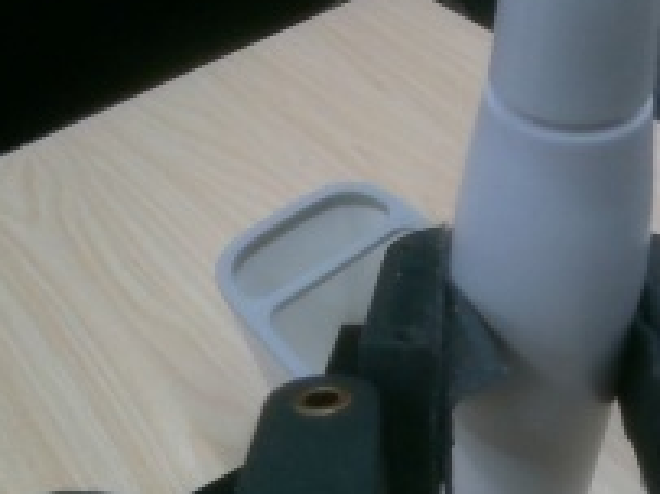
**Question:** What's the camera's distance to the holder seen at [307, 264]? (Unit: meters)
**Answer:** ~0.287 meters

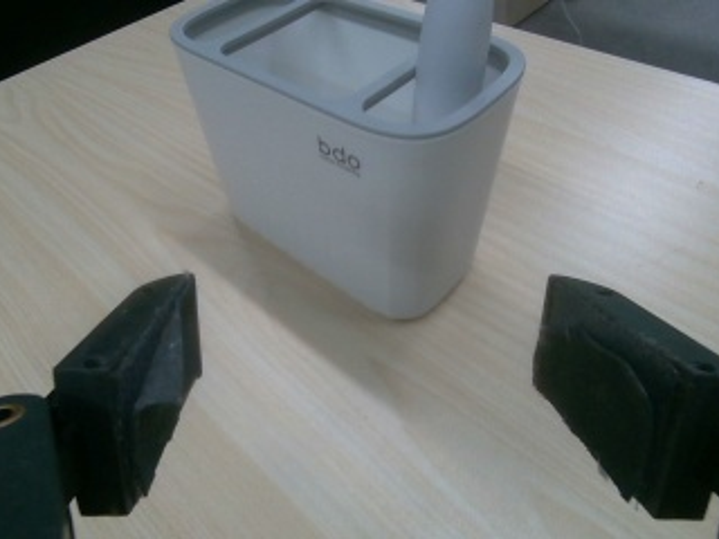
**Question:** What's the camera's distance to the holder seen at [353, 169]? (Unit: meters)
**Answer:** ~0.176 meters

